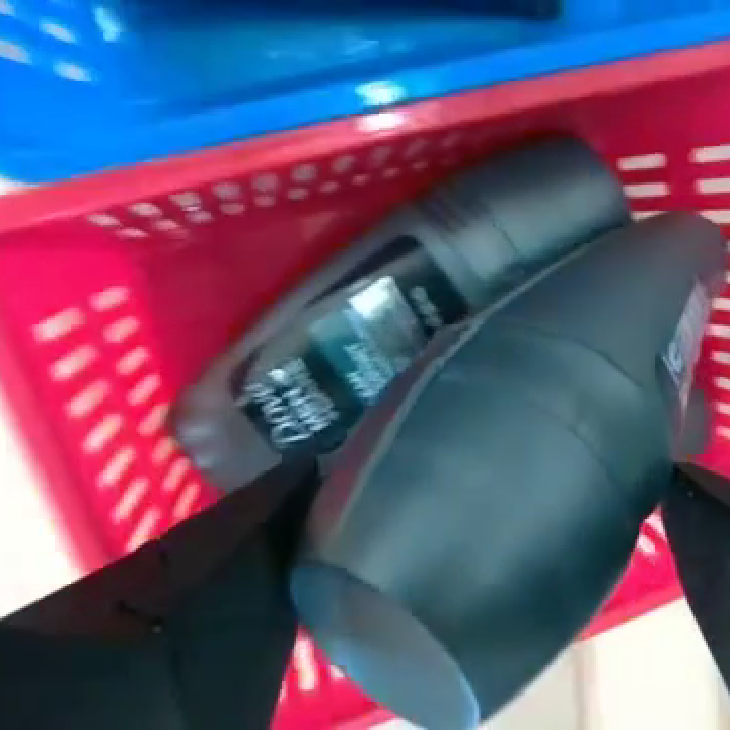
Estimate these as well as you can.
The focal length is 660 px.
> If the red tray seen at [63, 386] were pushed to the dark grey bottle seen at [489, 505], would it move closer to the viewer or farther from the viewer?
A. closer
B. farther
A
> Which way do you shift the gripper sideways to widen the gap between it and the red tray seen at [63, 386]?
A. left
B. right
B
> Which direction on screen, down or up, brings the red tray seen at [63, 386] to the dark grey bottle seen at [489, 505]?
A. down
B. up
A
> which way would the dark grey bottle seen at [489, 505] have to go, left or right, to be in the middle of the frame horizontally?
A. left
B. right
A
